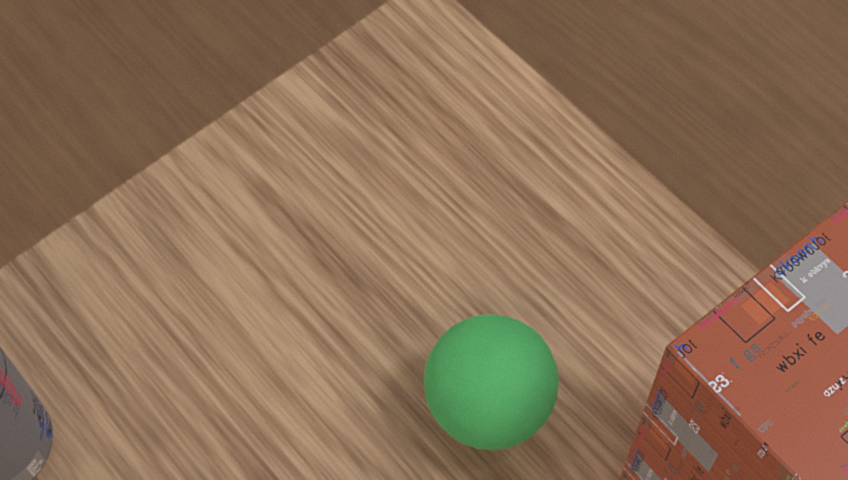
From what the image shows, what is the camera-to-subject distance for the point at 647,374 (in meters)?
0.584

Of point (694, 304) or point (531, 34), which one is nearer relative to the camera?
point (694, 304)

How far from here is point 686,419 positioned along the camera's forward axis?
0.428m

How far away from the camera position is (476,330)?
0.537 meters

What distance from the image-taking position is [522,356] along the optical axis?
53.0cm

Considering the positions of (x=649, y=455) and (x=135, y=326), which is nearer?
(x=649, y=455)

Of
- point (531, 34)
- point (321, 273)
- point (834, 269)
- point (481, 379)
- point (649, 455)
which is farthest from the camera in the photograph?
point (531, 34)

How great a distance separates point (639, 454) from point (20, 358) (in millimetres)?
285

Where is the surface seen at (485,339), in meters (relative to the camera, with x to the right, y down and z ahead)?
(0.025, 0.040, 0.532)

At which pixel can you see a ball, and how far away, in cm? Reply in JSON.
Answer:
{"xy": [491, 381], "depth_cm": 52.5}

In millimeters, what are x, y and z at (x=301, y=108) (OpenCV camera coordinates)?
(-61, -66, 655)

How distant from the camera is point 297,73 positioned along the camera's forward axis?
66.6 centimetres

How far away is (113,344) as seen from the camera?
596 mm

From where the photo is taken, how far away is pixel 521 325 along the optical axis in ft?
1.787

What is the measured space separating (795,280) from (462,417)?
16.5 cm

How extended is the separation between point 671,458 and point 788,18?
1119mm

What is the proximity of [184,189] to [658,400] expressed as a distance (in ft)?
0.940

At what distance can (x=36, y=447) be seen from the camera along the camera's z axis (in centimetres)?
55.1
